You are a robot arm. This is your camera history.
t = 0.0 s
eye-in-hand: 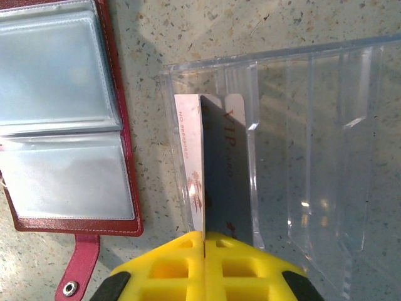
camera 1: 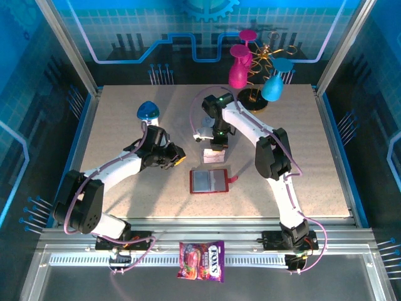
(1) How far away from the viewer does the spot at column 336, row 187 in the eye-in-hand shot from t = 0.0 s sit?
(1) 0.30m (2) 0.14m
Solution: (2)
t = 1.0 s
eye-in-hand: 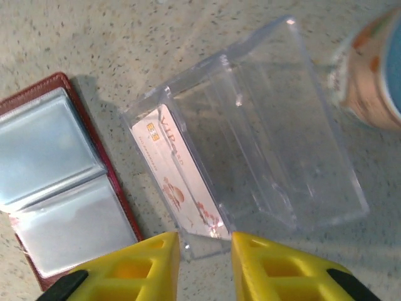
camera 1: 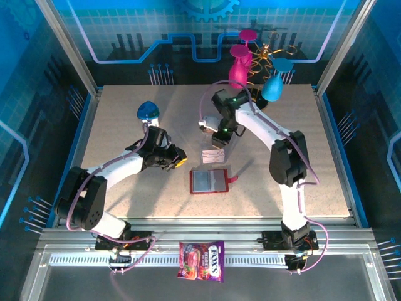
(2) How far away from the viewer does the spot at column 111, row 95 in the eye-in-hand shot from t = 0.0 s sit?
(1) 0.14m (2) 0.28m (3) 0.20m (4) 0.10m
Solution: (1)
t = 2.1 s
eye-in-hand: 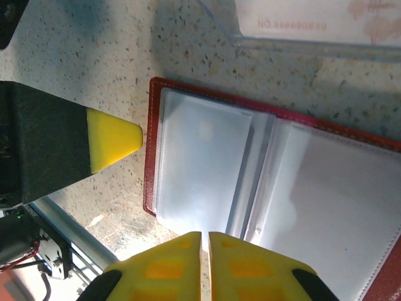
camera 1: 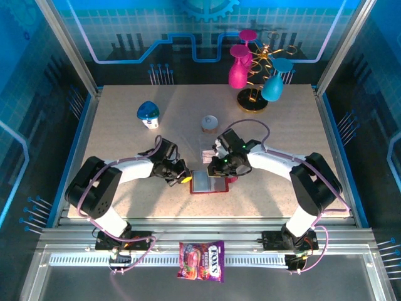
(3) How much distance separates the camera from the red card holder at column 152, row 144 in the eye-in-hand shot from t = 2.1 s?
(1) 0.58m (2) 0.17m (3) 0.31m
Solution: (2)
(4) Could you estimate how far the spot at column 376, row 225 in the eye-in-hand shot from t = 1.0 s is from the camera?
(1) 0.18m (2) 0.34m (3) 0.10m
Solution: (1)
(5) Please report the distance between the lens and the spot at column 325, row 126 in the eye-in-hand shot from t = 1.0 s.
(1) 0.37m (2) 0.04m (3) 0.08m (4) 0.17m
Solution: (4)
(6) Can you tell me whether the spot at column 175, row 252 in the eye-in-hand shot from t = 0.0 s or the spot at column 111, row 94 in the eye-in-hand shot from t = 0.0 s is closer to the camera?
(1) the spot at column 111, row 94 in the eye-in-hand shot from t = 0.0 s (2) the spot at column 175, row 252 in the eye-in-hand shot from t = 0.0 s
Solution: (2)
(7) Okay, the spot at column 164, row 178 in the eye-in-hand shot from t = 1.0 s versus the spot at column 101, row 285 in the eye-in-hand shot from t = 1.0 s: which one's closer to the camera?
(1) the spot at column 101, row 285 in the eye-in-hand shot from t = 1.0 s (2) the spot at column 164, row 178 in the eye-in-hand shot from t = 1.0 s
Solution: (1)
